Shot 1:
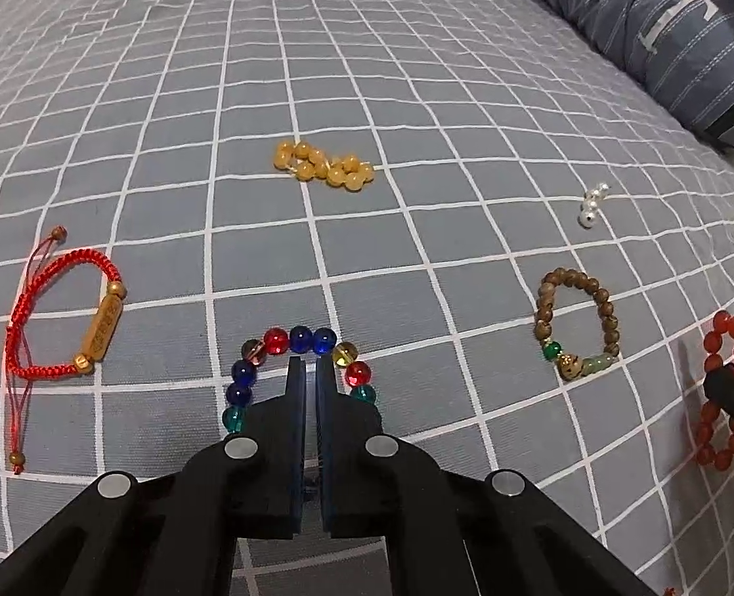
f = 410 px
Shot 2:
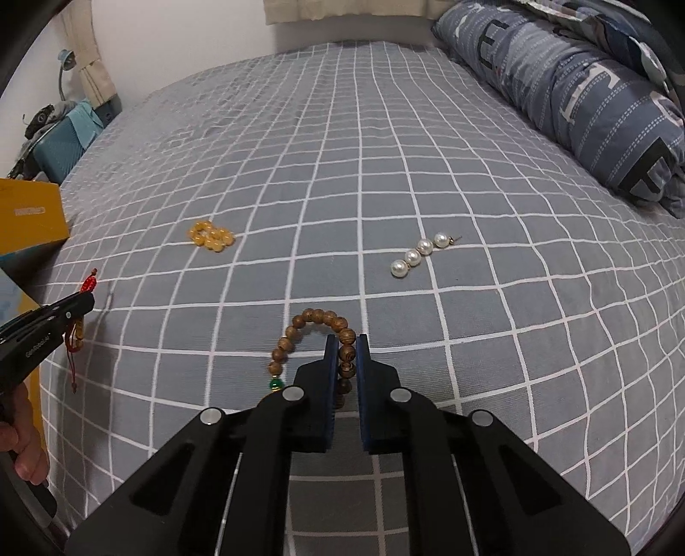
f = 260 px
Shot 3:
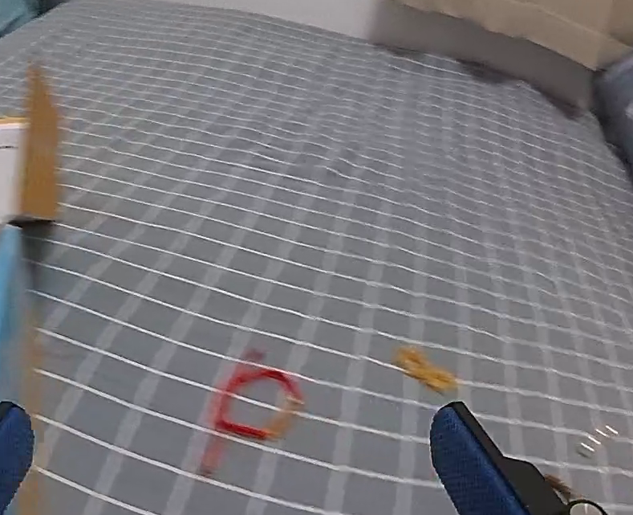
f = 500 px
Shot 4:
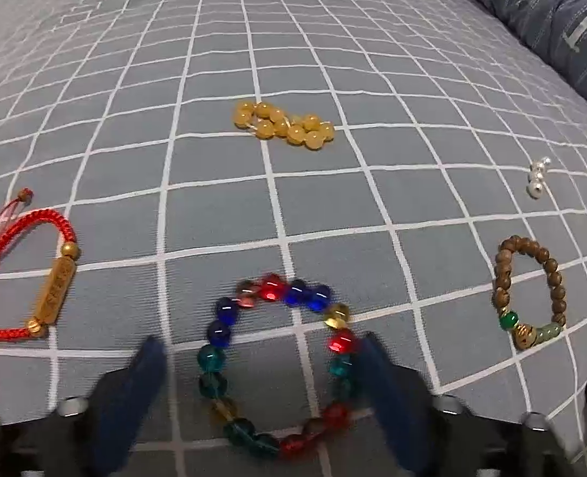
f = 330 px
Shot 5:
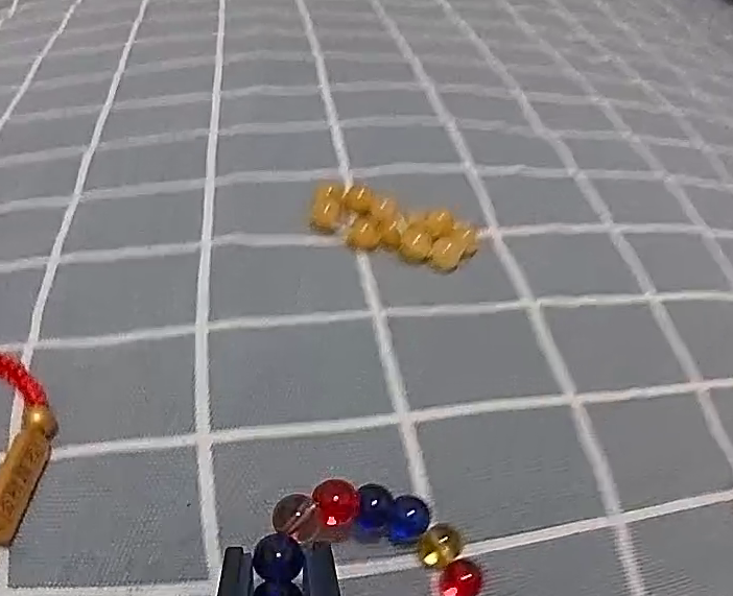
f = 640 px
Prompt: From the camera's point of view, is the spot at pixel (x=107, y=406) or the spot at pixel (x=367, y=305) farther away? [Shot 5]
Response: spot at pixel (x=367, y=305)

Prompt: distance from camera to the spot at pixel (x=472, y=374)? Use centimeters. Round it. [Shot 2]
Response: 14

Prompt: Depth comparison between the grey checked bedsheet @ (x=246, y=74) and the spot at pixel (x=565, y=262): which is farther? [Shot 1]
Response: grey checked bedsheet @ (x=246, y=74)

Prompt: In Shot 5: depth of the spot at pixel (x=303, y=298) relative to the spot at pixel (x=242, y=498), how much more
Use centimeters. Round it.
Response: 5

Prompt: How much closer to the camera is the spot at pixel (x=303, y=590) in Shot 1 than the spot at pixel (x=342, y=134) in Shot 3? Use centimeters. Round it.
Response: 69

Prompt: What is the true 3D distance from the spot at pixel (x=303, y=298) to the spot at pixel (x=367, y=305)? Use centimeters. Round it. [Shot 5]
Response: 2

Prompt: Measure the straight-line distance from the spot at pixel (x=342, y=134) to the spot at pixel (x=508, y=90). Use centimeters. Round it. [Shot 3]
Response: 52

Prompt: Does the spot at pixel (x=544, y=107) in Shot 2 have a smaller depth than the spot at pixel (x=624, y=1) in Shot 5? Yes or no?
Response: yes

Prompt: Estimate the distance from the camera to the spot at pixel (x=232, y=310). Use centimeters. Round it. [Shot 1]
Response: 16

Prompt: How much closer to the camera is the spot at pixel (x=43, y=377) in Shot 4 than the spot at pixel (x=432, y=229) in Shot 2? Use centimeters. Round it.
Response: 11

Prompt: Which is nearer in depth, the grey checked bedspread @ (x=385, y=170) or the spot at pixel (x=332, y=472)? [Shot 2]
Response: spot at pixel (x=332, y=472)

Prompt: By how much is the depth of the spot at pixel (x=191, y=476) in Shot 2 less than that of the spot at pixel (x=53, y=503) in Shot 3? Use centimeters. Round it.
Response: 22

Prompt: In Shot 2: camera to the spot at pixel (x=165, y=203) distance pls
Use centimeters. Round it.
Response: 27

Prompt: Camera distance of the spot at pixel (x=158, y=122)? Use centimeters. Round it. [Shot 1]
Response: 22

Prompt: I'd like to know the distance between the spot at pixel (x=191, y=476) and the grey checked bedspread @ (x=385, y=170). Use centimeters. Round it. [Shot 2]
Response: 28

